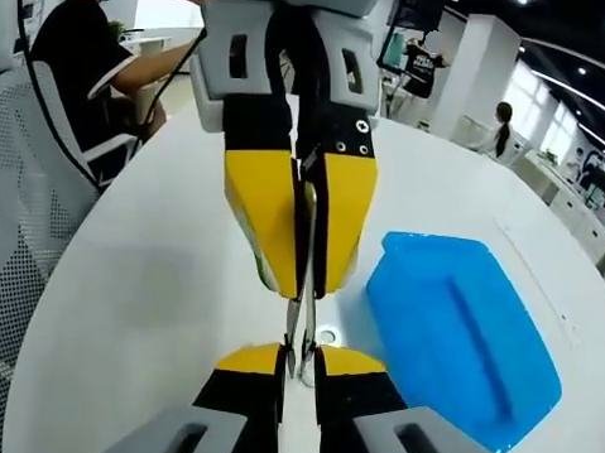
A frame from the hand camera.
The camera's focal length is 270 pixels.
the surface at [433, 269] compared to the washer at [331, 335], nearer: washer at [331, 335]
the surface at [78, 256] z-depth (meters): 0.155
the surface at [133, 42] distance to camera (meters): 2.155
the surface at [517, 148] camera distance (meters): 2.116
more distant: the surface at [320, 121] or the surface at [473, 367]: surface at [473, 367]
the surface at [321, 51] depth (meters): 0.095
